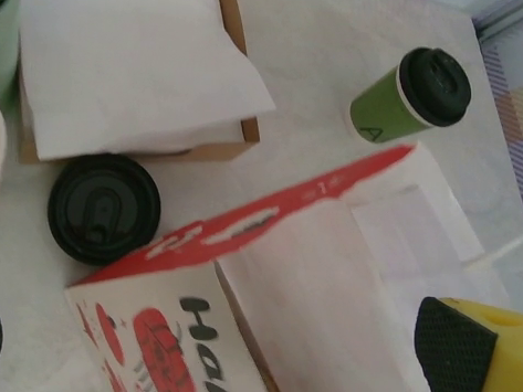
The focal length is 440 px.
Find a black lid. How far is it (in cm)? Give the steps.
Pixel: (104, 199)
Edge pixels: (52, 233), (152, 179)
Size in the image = √((152 - 52)² + (233 - 179)²) = 114 px
Real size ≈ 9.0 cm
Distance from the camera = focal length · real size / size in the image = 440 · 9.0 / 114 = 34.7 cm
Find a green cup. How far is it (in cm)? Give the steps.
Pixel: (424, 94)
Edge pixels: (370, 141), (459, 65)
Size in the image = √((459 - 370)² + (141 - 65)²) = 117 px
Real size ≈ 12.2 cm
Distance from the camera = focal length · real size / size in the image = 440 · 12.2 / 117 = 45.9 cm
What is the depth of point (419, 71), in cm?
43.4
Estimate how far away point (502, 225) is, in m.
0.600
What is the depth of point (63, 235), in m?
0.342
